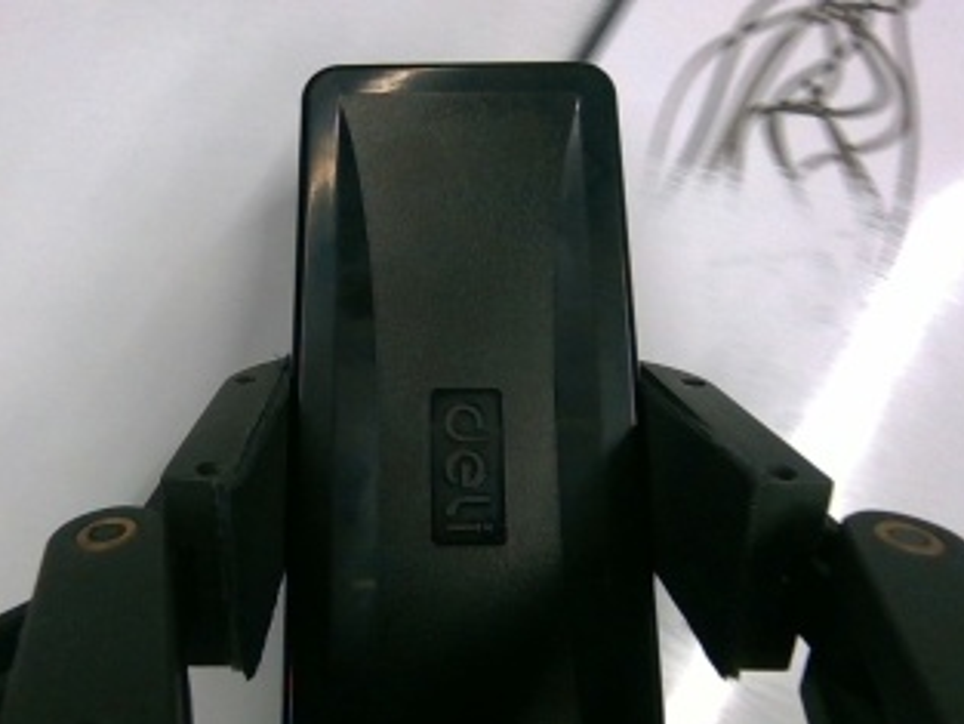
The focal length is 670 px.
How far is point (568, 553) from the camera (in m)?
0.078
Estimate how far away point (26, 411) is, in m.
0.133
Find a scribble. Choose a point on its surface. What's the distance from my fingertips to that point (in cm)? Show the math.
Where the fingertips would meet: pixel (464, 408), depth ≈ 11.2 cm
Scribble: pixel (808, 66), depth ≈ 13.1 cm
Forward = object depth − fingertip depth = 13.1 − 11.2 = 1.9 cm
Right of the fingertips ≈ 7.0 cm
Down from the fingertips ≈ -6.6 cm
Straight-line distance = √(forward² + right² + down²) = √(1.9² + 7.0² + (-6.6)²) = 9.8 cm
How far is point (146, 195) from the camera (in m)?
0.141
